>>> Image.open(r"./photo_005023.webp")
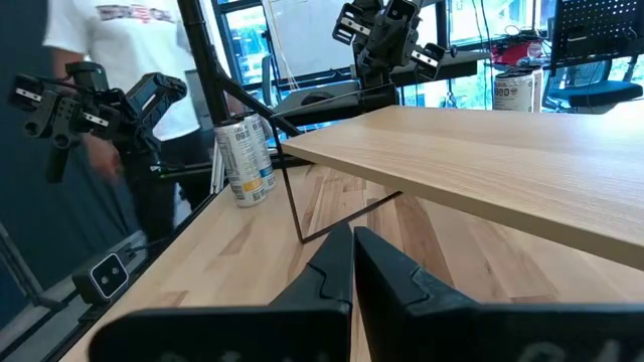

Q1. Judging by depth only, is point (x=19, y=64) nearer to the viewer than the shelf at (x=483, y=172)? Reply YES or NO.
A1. NO

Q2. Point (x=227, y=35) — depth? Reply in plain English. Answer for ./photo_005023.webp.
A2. Depth: 11.6 feet.

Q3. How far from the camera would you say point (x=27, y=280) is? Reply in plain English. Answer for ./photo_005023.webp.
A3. Roughly 6.4 feet.

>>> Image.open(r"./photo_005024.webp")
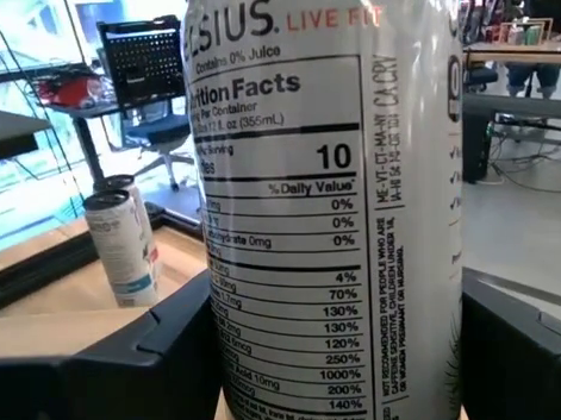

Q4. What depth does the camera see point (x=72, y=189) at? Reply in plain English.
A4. 10.3 feet.

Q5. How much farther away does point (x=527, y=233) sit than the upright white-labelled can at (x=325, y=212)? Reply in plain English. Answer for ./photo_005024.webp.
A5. By about 6.8 feet.

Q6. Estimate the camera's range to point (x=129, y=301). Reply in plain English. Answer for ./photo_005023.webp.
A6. About 1.3 feet.

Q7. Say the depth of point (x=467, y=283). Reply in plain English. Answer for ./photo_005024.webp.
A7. 0.3 feet from the camera.

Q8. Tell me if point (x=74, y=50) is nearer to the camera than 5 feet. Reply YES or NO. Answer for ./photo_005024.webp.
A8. NO

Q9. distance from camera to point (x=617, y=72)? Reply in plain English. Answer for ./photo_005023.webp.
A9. Looks like 8.7 feet.

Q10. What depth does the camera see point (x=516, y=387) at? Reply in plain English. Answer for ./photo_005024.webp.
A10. The depth is 0.2 feet.

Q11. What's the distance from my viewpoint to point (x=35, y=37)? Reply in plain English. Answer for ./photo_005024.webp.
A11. It's 10.1 feet away.

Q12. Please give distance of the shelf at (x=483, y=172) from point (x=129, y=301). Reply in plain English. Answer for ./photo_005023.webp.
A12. About 1.4 feet.

